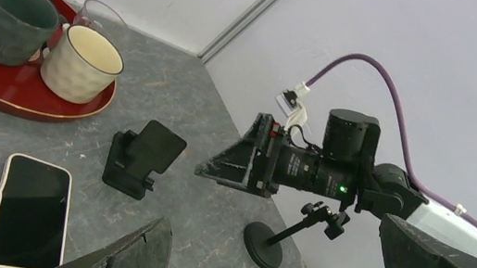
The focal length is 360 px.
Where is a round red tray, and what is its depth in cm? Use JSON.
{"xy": [13, 90], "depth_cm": 48.5}
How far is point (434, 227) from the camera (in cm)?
47.1
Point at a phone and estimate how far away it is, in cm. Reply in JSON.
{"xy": [26, 236], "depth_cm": 40.0}
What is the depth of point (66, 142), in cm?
52.0
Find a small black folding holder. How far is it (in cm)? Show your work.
Pixel: (137, 155)
Edge pixels: (114, 187), (162, 125)
Size in pixels = √((162 − 114)² + (187 − 125)²) = 78 px
True size ≈ 12.0 cm
Distance from the camera = focal length × true size / size in pixels = 360 × 12.0 / 78 = 55.4 cm
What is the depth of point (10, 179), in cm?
41.8
